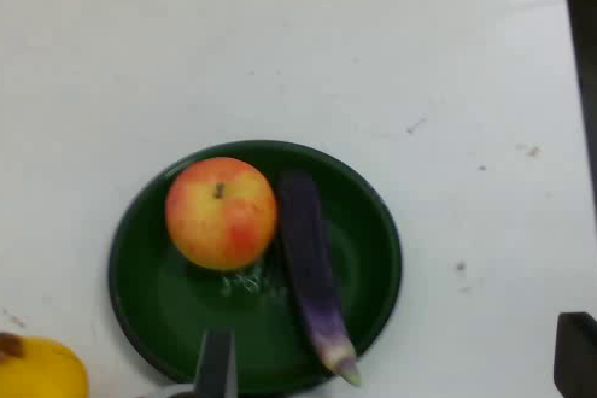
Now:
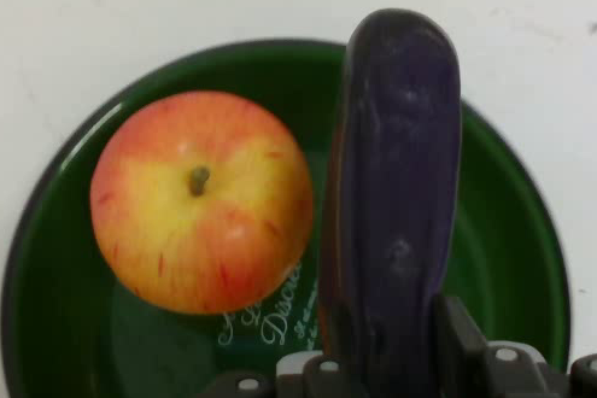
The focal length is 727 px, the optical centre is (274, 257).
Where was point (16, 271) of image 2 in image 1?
[122, 256]
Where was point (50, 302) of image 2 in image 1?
[138, 275]
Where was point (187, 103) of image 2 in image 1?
[212, 159]
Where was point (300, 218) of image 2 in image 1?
[268, 208]
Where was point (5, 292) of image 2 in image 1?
[116, 266]
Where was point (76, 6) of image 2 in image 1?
[143, 140]
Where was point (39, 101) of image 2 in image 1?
[125, 186]
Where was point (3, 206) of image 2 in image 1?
[107, 238]
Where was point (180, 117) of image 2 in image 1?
[209, 164]
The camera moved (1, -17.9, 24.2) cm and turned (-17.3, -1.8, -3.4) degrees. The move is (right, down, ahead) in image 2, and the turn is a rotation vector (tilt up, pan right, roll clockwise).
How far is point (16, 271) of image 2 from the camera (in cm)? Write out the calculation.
In image 1: (122, 256)
Lens distortion: small
Without the rotation = (122, 256) rotated by (17.3, 1.8, 3.4) degrees = (146, 21)
Parallax in y = 21 - 271 = -250 px
Pixels from centre = 21 - 257 = -236 px
Depth = (focal length × move down - pixels from centre × move ahead) / parallax = (727 × (-17.9) - (-236) × 24.2) / (-250) = (-13013.3 - (-5711.2)) / (-250) = -7302.1 / (-250) = 29.2 cm
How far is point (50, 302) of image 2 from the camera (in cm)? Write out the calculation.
In image 1: (138, 275)
Lens distortion: small
Without the rotation = (138, 275) rotated by (17.3, 1.8, 3.4) degrees = (162, 43)
Parallax in y = 43 - 302 = -259 px
Pixels from centre = 43 - 257 = -214 px
Depth = (focal length × move down - pixels from centre × move ahead) / parallax = (727 × (-17.9) - (-214) × 24.2) / (-259) = (-13013.3 - (-5178.8)) / (-259) = -7834.5 / (-259) = 30.2 cm
